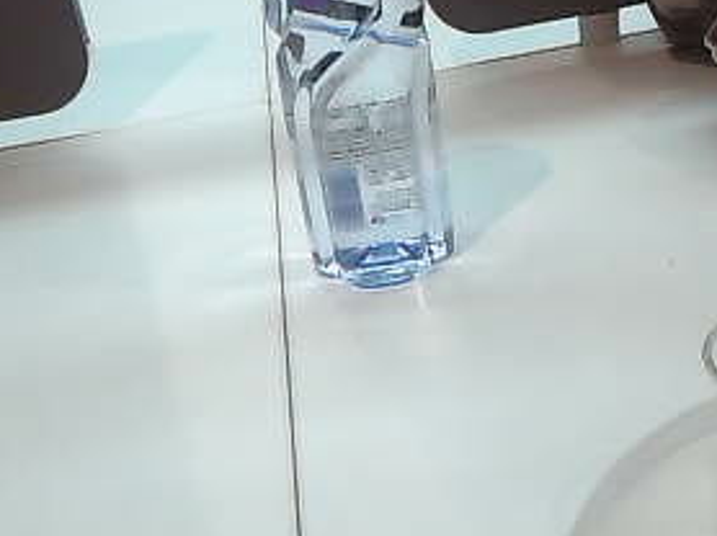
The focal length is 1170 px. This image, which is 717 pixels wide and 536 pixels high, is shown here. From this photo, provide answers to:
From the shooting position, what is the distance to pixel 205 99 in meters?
0.73

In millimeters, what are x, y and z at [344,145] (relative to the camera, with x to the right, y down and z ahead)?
(-6, -49, 464)

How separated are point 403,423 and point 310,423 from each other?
33 millimetres

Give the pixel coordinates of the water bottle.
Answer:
(344,3)

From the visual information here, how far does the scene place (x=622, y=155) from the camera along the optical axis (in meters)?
0.56

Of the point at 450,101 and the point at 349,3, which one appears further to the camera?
the point at 450,101

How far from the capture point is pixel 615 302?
17.67 inches

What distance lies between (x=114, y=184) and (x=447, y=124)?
183 mm

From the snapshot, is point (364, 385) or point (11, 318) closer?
point (364, 385)

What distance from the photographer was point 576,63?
2.251 ft

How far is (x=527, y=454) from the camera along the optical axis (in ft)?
1.23

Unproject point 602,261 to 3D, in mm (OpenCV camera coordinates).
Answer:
(98, -3, 479)

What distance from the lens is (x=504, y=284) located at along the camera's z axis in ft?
1.55

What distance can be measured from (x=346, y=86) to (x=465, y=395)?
12.7 centimetres

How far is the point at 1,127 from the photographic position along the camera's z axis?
736mm

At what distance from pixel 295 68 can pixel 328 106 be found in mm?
20

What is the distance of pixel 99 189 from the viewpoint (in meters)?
0.63

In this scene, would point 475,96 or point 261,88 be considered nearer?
point 475,96
